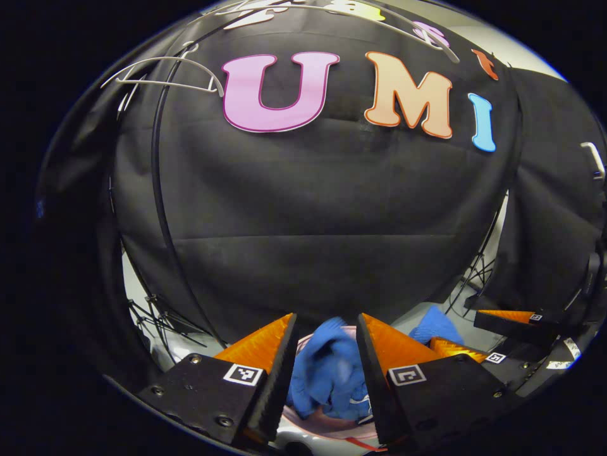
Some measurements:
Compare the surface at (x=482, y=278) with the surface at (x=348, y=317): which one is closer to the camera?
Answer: The nearer to the camera, of the surface at (x=482, y=278) and the surface at (x=348, y=317), is the surface at (x=348, y=317).
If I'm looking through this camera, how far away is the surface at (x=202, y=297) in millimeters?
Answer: Measured from the camera, the surface at (x=202, y=297) is 639mm away.
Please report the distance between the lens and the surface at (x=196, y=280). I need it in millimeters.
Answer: The surface at (x=196, y=280) has a depth from the camera of 604mm.
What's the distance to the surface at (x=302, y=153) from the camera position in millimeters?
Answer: From the lens, the surface at (x=302, y=153) is about 459mm away.
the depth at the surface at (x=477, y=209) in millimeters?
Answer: The camera sees the surface at (x=477, y=209) at a depth of 555mm.
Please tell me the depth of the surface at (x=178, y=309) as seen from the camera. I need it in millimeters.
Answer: Measured from the camera, the surface at (x=178, y=309) is 672mm away.
